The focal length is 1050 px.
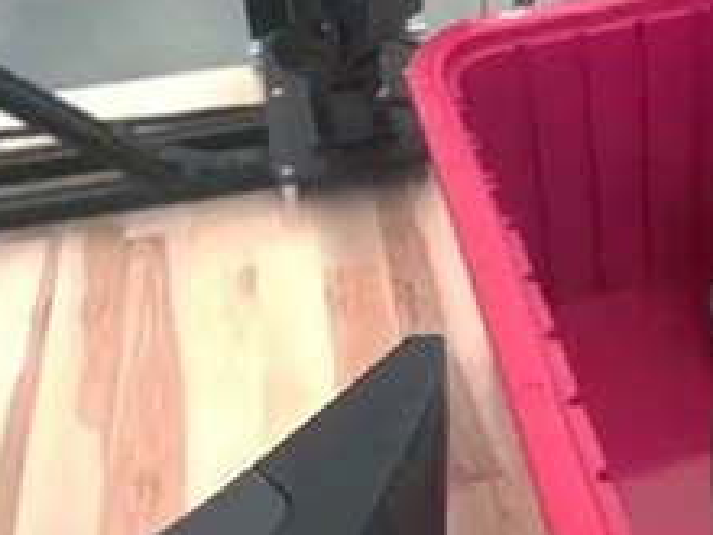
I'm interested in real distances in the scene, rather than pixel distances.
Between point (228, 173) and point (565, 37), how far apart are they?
1.059ft

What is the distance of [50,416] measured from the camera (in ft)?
2.122

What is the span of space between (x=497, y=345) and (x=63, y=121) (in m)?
0.456

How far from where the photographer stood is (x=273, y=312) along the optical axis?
2.259ft

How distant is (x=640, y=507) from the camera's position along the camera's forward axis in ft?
1.765

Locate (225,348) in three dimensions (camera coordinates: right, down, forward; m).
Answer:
(-0.079, 0.049, 0.672)

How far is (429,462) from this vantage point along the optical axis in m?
0.086

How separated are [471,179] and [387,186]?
13.03 inches

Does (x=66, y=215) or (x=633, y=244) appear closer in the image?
(x=633, y=244)

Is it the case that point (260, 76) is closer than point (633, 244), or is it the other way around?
point (633, 244)

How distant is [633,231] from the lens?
2.026 ft

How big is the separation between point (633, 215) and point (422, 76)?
6.93 inches

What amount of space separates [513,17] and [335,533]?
50.0 cm

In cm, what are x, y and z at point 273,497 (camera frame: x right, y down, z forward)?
(-0.5, 1.5, 7.2)

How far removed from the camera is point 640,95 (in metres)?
0.558

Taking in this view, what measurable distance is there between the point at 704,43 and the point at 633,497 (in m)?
0.244

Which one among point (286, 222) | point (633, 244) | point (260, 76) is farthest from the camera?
point (260, 76)

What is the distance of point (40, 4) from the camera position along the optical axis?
9.520 feet

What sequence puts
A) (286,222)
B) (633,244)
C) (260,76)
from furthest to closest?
(260,76) → (286,222) → (633,244)

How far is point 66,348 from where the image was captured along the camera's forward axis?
0.690 meters

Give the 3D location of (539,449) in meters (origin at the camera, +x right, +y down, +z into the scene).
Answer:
(0.060, 0.058, 0.339)

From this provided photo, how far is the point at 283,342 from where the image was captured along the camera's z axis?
2.200ft
